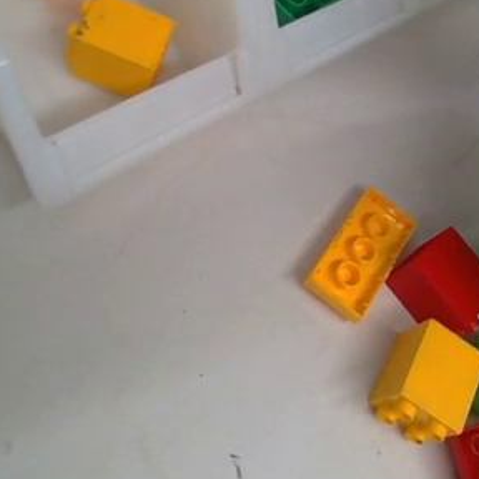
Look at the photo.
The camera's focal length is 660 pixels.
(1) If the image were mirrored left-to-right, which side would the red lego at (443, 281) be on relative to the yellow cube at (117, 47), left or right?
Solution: left
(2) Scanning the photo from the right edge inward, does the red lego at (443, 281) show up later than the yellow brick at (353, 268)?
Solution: no
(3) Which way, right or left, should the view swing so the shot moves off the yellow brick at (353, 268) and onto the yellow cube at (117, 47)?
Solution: left
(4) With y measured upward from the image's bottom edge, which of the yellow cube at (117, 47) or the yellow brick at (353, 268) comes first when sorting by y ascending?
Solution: the yellow brick
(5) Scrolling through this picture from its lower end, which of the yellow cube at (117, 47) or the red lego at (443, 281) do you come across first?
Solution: the red lego
